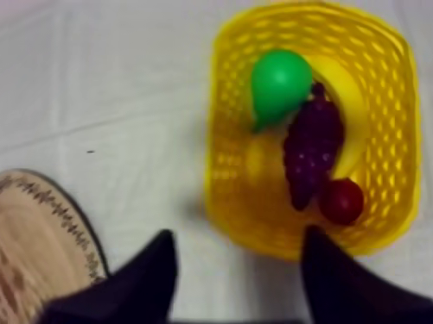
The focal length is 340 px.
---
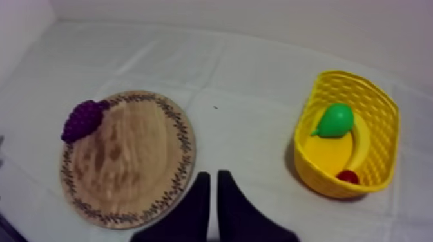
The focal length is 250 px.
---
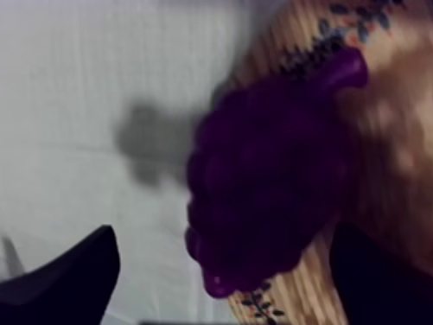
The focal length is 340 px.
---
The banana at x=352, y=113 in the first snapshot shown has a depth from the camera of 31.9 cm.
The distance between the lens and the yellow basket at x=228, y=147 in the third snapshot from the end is 30.2 cm.
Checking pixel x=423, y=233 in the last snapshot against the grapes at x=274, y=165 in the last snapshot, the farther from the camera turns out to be pixel x=423, y=233 in the last snapshot.
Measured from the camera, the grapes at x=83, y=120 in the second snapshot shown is 47.2 cm away.
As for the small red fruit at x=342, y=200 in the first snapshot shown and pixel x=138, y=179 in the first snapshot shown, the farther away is pixel x=138, y=179 in the first snapshot shown.
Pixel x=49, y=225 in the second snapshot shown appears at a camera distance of 39.4 cm.
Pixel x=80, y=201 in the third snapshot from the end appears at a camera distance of 39.5 cm.
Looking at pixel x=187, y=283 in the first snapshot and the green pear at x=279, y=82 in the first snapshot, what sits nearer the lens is the green pear at x=279, y=82 in the first snapshot.
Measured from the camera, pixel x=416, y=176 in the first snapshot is 23.9 cm away.
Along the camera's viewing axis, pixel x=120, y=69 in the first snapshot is 39.7 cm out.
